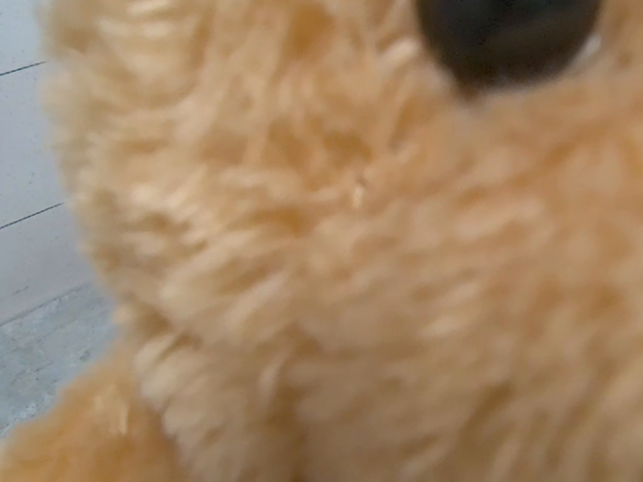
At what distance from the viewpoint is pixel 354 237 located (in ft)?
0.18

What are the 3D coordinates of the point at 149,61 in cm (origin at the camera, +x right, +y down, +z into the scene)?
(-1.7, -1.6, 6.3)

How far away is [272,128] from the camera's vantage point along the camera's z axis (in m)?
0.06

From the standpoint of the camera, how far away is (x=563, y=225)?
0.05 meters

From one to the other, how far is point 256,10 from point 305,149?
0.01 m

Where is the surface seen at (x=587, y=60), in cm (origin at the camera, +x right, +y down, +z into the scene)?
(2.3, -1.4, 5.2)

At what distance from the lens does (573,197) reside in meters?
0.05

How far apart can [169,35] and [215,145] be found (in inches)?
0.44

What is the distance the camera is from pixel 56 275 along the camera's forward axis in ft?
2.12

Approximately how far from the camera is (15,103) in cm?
58.2

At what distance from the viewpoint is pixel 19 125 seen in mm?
590

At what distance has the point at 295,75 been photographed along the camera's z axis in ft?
0.19

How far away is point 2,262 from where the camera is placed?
61.4cm

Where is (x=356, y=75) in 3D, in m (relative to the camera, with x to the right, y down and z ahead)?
(0.003, -0.014, 0.056)
